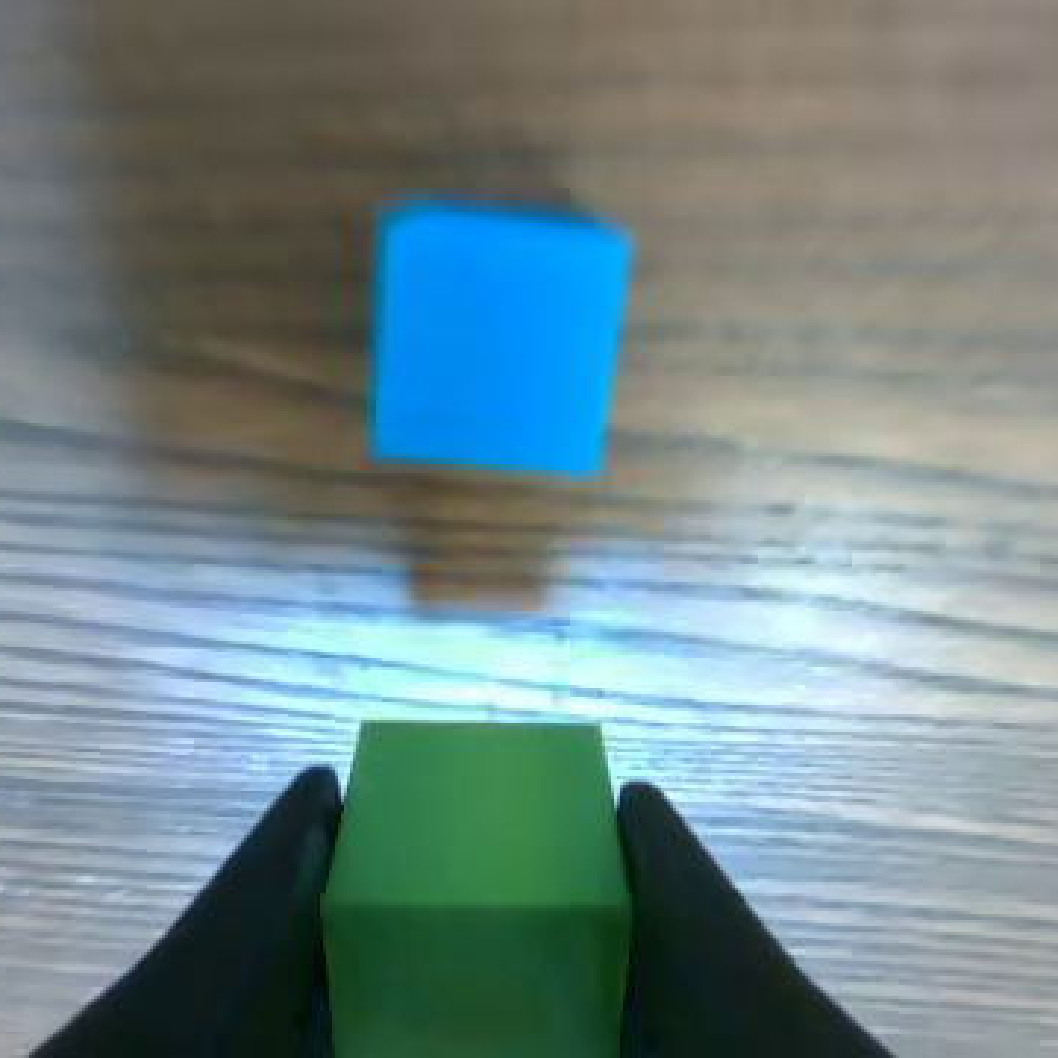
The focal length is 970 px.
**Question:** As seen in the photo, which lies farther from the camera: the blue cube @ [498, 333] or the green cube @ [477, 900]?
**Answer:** blue cube

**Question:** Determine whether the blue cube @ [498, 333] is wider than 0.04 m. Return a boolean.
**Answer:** false

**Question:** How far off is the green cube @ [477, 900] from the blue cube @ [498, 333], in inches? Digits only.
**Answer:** 2.4

